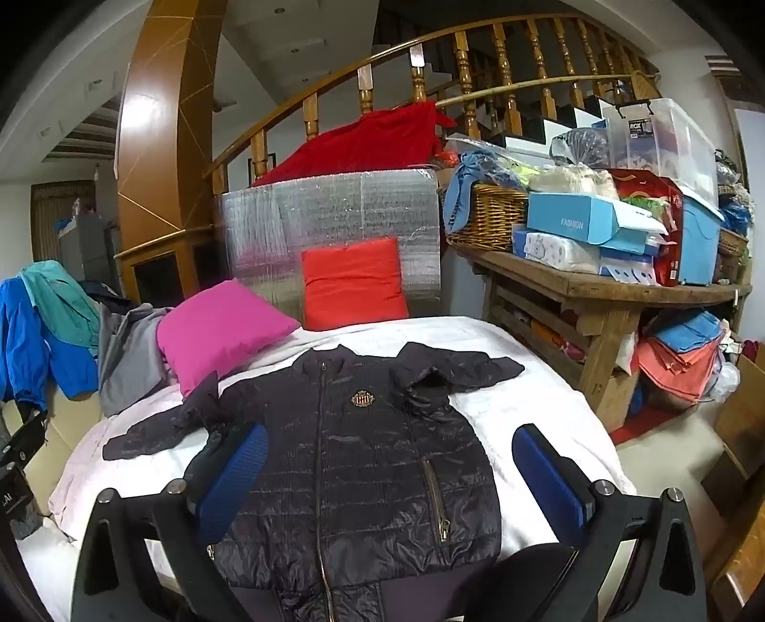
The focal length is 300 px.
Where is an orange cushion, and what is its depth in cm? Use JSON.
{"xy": [354, 282], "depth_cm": 110.4}
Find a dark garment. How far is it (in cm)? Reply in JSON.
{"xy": [376, 489], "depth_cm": 37.3}
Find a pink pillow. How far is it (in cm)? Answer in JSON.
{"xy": [216, 329], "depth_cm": 71.5}
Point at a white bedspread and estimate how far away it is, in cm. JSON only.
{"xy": [540, 398], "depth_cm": 57.7}
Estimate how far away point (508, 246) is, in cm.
81.6
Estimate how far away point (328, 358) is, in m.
0.74
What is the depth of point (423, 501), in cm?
34.9
